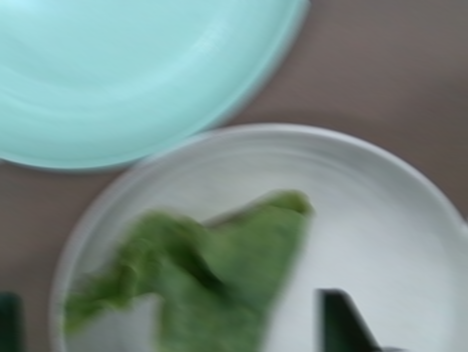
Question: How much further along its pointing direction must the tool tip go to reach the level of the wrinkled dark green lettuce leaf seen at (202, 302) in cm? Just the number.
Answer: 5.9

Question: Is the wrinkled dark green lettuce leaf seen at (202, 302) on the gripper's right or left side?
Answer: right

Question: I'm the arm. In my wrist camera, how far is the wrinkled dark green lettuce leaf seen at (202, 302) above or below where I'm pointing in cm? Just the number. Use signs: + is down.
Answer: 3.2

